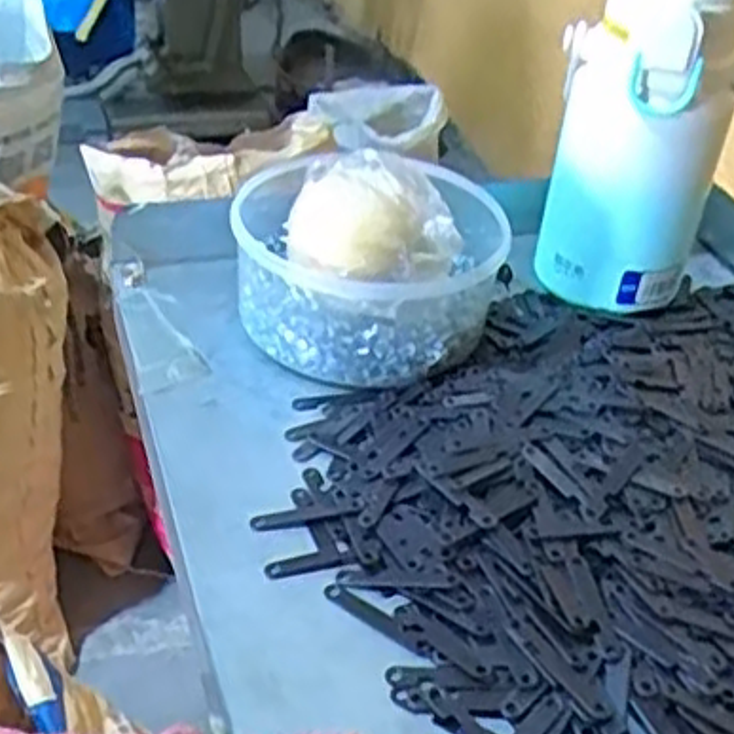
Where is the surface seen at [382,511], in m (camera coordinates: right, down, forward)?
(0.007, 0.065, 0.478)

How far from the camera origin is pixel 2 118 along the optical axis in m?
1.613

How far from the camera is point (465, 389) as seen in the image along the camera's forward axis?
559mm

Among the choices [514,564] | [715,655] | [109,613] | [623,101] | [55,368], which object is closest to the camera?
[715,655]

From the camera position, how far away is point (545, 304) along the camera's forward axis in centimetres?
65.3

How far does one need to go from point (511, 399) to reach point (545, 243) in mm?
164

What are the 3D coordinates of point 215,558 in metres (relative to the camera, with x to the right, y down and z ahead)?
(-0.066, 0.084, 0.457)

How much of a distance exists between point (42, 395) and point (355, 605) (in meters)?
0.977

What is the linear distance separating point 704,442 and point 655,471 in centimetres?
4.5

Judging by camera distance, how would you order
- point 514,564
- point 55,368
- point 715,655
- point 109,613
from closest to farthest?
point 715,655 < point 514,564 < point 55,368 < point 109,613

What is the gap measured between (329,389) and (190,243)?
0.155 m

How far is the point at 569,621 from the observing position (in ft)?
1.348

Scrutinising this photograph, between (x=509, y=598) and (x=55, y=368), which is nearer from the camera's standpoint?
(x=509, y=598)

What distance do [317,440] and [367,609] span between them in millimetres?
111

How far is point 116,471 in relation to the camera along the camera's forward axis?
1594mm

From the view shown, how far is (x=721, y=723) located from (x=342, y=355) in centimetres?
26.0

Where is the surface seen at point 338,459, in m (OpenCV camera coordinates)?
(-0.014, 0.045, 0.512)

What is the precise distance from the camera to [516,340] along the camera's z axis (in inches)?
24.21

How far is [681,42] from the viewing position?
568 mm

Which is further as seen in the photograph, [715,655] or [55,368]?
[55,368]

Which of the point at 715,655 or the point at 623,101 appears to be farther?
the point at 623,101

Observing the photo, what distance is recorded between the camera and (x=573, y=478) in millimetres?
483

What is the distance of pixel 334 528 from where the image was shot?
0.469 metres
